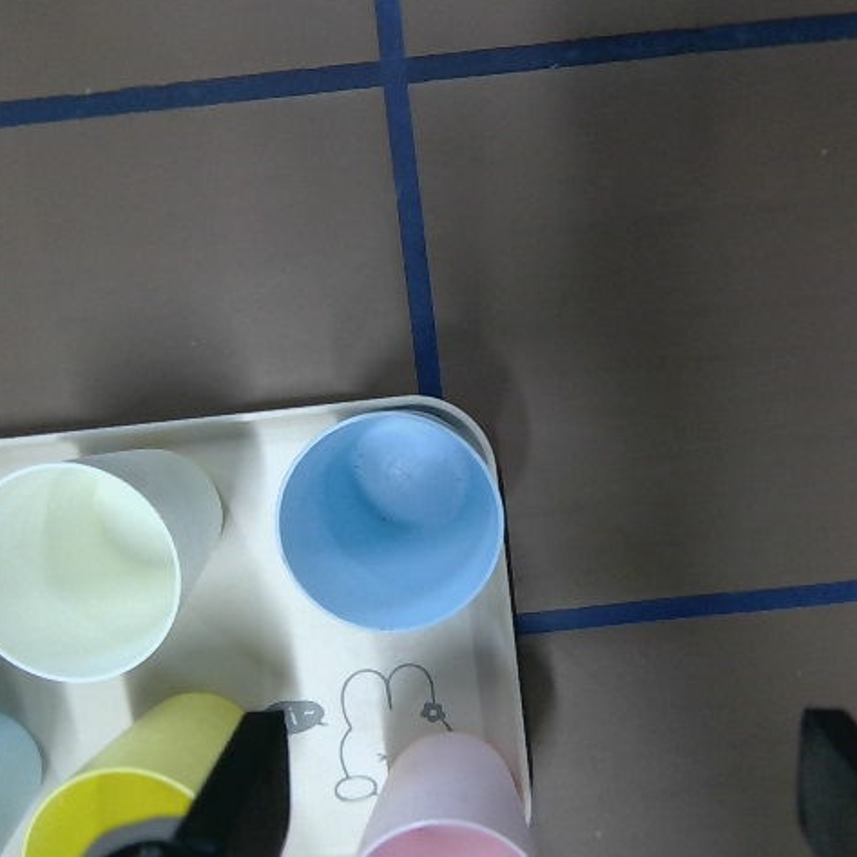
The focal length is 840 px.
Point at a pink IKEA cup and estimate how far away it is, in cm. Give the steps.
Location: (448, 801)
Edge pixels: (381, 794), (517, 794)
Size in the image = 517 − 381 = 136 px
True size ≈ 5.6 cm
Depth = focal length × true size / size in the image = 840 × 5.6 / 136 = 34.6 cm
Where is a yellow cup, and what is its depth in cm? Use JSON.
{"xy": [116, 789], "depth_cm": 34.3}
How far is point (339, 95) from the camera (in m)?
0.342
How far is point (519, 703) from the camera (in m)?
0.375
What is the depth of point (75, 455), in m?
0.359
